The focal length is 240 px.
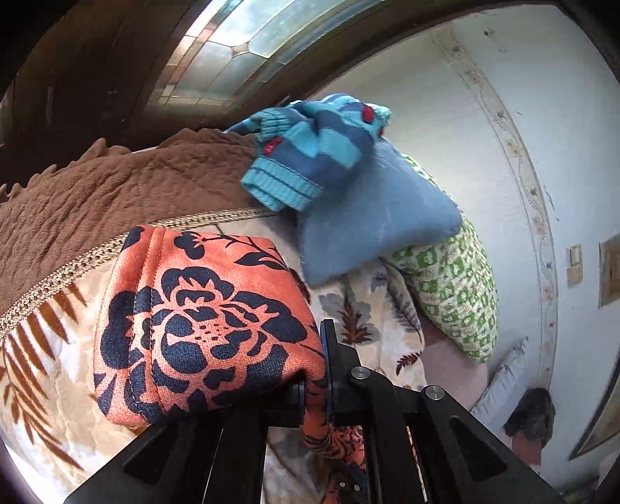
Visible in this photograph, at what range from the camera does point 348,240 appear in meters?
0.323

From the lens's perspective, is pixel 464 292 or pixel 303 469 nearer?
pixel 303 469

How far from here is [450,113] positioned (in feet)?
1.910

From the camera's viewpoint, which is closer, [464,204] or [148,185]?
[148,185]

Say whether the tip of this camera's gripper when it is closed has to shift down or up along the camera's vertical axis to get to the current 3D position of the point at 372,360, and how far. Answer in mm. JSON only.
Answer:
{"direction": "down", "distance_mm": 152}

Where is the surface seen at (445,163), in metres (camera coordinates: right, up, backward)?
(0.442, 0.336, -0.670)

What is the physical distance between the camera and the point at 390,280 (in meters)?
0.485

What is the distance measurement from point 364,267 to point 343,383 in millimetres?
397

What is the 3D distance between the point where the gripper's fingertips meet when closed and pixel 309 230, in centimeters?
18.5

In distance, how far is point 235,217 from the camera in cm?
26.9

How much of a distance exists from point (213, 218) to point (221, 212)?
0.045 ft

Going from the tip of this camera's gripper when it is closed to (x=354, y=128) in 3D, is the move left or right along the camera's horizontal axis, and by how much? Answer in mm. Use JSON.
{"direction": "right", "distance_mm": 51}

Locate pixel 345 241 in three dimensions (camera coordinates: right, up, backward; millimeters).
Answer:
(45, 32, -321)

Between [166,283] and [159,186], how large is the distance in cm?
18.3

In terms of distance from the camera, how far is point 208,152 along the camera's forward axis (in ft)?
0.830

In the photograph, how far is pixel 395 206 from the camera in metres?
0.341

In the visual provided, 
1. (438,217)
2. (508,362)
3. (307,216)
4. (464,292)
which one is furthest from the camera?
(508,362)

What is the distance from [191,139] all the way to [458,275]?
0.572m

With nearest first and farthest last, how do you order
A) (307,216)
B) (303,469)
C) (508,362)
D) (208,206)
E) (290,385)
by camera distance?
(290,385), (303,469), (208,206), (307,216), (508,362)

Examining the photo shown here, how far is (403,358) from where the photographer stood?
51.7 centimetres

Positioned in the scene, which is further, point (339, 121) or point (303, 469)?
point (339, 121)

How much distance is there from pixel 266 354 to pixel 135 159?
24.1 cm

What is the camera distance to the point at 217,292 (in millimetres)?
80

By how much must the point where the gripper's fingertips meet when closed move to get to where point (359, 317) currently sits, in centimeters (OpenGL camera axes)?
(8.4, -5.8, -28.9)

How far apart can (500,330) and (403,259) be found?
2.517 feet

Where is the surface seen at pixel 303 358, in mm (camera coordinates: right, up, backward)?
(-3, -29, -73)

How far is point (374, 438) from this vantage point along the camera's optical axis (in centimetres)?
5.0
